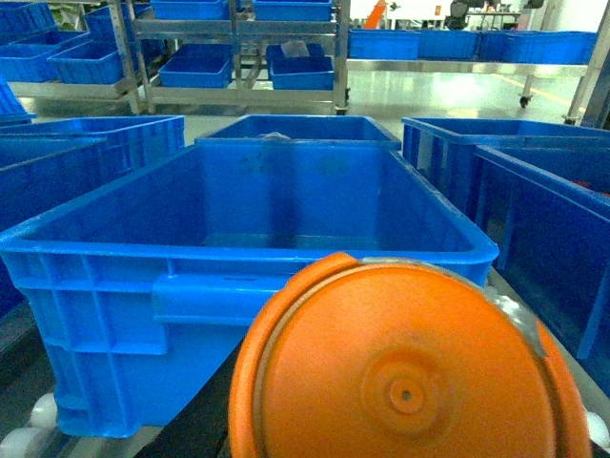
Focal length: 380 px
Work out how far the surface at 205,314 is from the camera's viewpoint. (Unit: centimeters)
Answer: 23.2 cm.
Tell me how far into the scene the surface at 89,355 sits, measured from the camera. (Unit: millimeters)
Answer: Somewhere near 266 mm.
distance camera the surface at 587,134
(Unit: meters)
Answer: Maybe 0.799 m.
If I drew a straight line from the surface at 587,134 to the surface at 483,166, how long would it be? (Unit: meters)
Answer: Estimated: 0.378 m.
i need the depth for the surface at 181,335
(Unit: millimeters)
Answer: About 256 mm from the camera.
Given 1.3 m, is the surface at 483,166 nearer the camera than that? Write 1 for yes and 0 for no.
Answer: 1
